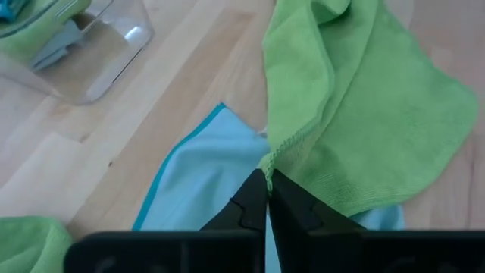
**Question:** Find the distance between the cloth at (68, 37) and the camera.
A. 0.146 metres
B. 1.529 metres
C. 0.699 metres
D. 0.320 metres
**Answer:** D

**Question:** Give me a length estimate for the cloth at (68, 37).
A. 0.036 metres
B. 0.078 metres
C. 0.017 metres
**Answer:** B

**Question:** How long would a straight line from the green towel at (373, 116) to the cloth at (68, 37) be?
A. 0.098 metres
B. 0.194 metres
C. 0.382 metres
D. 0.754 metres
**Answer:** C

